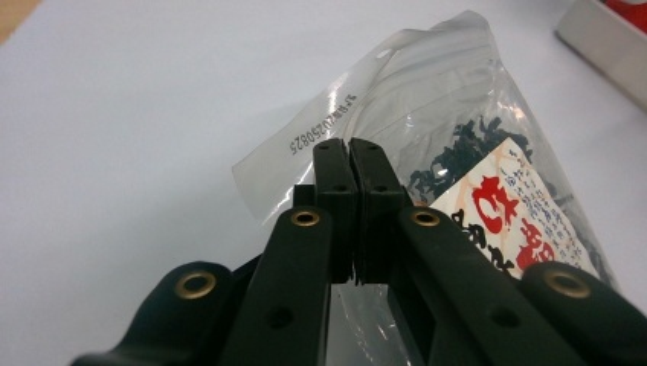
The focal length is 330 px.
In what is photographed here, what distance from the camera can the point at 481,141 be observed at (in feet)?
0.528

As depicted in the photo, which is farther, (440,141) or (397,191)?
(440,141)

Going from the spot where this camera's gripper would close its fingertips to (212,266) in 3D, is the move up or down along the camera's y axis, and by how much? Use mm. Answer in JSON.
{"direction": "down", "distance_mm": 21}

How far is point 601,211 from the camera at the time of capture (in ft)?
0.863

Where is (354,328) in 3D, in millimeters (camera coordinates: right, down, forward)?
(16, 74, 167)

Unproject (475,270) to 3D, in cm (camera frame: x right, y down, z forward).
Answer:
(2.8, 1.6, 6.2)

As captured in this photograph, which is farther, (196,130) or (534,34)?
(534,34)

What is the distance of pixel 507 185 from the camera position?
14.7 cm

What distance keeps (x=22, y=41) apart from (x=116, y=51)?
54mm

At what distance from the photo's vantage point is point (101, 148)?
0.188 metres

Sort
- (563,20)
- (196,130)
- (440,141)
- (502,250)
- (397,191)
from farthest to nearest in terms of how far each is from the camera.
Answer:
(563,20) > (196,130) > (440,141) > (502,250) > (397,191)

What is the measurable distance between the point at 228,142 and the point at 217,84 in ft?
0.168

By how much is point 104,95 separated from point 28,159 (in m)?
0.056

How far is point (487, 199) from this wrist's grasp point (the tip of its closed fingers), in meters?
0.070

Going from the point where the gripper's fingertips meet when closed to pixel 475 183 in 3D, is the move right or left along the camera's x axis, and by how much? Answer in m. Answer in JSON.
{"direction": "right", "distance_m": 0.059}

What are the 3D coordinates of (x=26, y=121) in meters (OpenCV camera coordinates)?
(-0.168, -0.035, 0.186)

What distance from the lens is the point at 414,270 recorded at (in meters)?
0.069

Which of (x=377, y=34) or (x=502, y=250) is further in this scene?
(x=377, y=34)

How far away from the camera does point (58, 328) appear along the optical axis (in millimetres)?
143

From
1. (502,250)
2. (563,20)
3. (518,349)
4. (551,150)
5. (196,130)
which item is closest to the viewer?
(518,349)

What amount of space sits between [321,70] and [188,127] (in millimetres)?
115

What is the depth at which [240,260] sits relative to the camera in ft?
0.577

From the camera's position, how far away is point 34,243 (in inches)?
6.16

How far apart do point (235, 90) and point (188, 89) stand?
0.103ft

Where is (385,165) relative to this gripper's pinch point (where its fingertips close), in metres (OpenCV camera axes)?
(0.014, -0.001, -0.008)

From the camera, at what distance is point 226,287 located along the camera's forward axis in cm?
6.0
